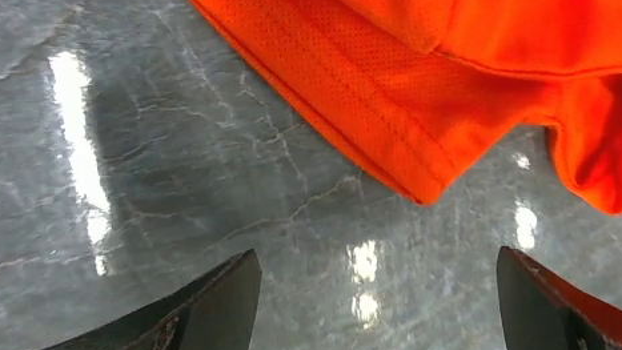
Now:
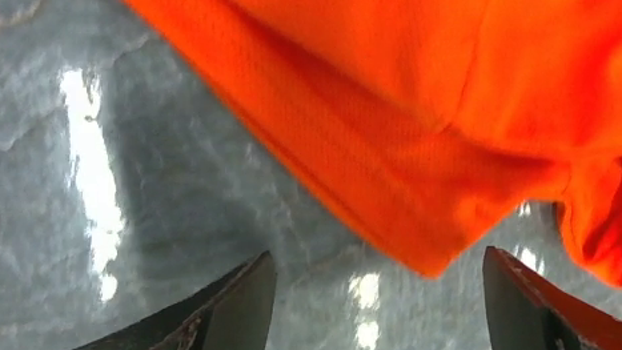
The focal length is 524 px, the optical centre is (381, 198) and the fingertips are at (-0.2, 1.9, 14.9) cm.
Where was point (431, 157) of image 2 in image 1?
[423, 81]
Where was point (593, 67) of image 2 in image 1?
out of view
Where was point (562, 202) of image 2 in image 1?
[554, 127]
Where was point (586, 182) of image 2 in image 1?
[577, 106]
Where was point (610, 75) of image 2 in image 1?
out of view
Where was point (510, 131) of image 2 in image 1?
[501, 52]
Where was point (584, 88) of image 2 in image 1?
[573, 7]
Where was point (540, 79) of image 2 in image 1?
out of view
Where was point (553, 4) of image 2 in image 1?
out of view
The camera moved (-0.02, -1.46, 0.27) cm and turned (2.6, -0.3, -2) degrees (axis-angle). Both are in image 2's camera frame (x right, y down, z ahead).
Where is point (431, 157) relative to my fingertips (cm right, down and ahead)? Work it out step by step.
Same point in image 1: (423, 81)
Lens distortion: small
Without the rotation = (423, 81) rotated by (-2.6, 0.3, 2) degrees = (429, 107)
Shift in y = 107 - 157 = -50 px
Pixels from centre = 107 - 198 = -91 px
Depth = (focal length × move down - pixels from centre × move ahead) / shift = (524 × (-1.46) - (-91) × 0.27) / (-50) = (-765.04 - (-24.57)) / (-50) = -740.47 / (-50) = 14.8 cm
Right of the camera = (x - centre x) × depth / focal length = (431 - 381) × 14.8 / 524 = 1.4 cm
Down from the camera = (y - centre y) × depth / focal length = (157 - 198) × 14.8 / 524 = -1.2 cm
Offset = (right, down, depth) - fingertips = (1.4, -1.2, 14.8) - (-0.2, 1.9, 14.9) = (1.6, -3.1, -0.1) cm
Is that point where the fingertips would close? no
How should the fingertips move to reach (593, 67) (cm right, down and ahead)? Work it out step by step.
Same point in image 1: out of view, so can't triangulate
Depth by eye ≈ 14.8 cm
Right of the camera = (x - centre x) × depth / focal length = (593 - 381) × 14.8 / 524 = 6.0 cm
Down from the camera = (y - centre y) × depth / focal length = (67 - 198) × 14.8 / 524 = -3.7 cm
Offset = (right, down, depth) - fingertips = (6.0, -3.7, 14.8) - (-0.2, 1.9, 14.9) = (6.2, -5.6, -0.1) cm
Is that point where the fingertips would close? no
